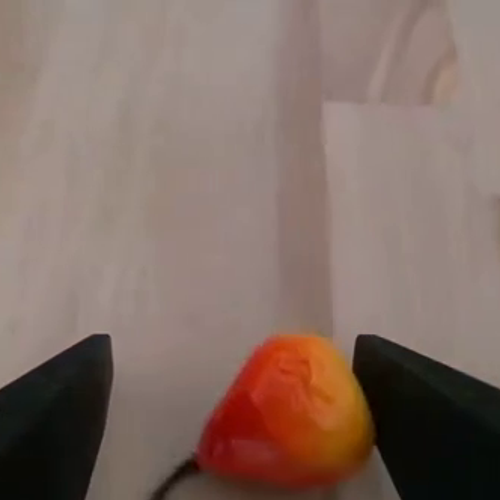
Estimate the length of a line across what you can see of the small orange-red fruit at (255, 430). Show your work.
Physical span ~ 2.4 cm
Endpoints: (247, 358), (262, 484)
Span in the image = sqrt((262 - 247)**2 + (484 - 358)**2) = 127 px
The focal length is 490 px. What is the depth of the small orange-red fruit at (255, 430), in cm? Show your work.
Depth = focal length * physical span / span in the image = 490 * 2.4 / 127 = 9.3 cm
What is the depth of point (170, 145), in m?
0.150
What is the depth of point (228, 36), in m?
0.172
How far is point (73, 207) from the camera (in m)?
0.140
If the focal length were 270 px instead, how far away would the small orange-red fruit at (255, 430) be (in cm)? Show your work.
Depth = focal length * physical span / span in the image = 270 * 2.4 / 127 = 5.1 cm
